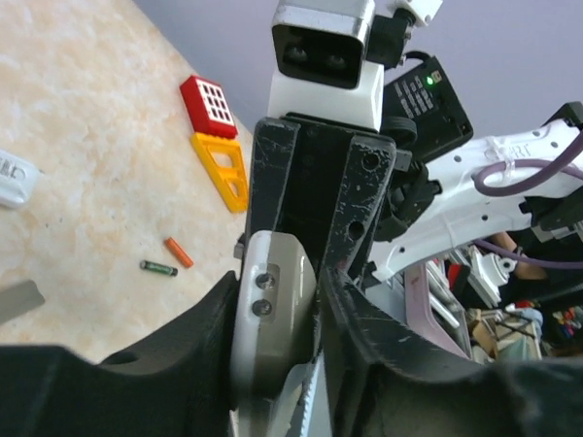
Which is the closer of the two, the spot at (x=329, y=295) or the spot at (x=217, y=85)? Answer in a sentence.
The closer one is the spot at (x=329, y=295).
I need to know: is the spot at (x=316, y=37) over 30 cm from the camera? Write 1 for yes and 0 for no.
0
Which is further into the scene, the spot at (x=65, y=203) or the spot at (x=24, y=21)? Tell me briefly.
the spot at (x=24, y=21)
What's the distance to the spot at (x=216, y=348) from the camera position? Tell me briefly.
Looks like 8.2 cm.
